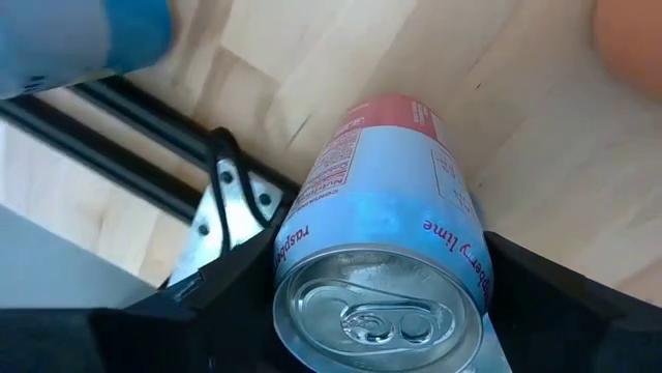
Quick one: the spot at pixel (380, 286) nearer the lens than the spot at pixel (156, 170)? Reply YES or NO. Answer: YES
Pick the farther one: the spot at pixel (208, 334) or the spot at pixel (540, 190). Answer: the spot at pixel (540, 190)
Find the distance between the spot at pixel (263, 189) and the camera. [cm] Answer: 23.4 cm
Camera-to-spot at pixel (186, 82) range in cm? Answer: 23.2 cm
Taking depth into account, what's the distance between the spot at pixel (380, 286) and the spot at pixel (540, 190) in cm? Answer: 19.4 cm
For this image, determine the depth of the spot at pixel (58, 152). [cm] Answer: 27.8 cm
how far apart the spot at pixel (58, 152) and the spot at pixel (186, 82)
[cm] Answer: 14.4 cm
